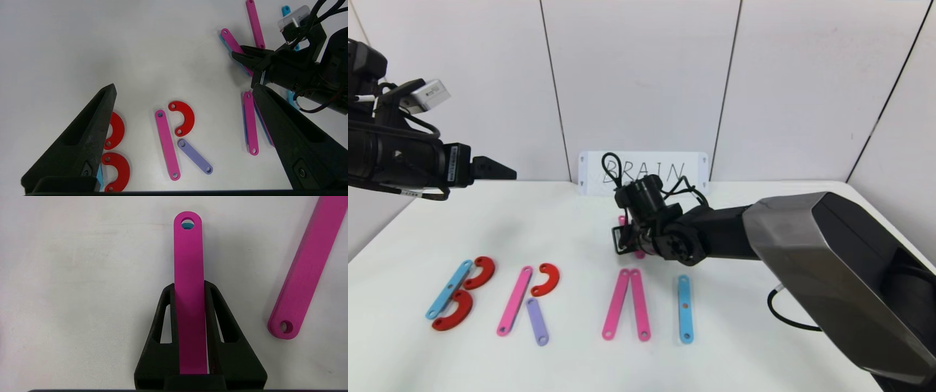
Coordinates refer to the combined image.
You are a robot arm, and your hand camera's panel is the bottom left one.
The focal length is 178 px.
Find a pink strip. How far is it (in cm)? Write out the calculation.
Position in the image: (188, 264)
Endpoints: (175, 293), (203, 292)
Span in the image = √((203 − 175)² + (293 − 292)²) = 28 px
True span ≈ 1.9 cm
Depth = focal length × true span ÷ span in the image = 178 × 1.9 ÷ 28 = 12.1 cm
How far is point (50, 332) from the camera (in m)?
0.139
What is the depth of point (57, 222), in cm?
15.3
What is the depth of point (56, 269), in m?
0.146
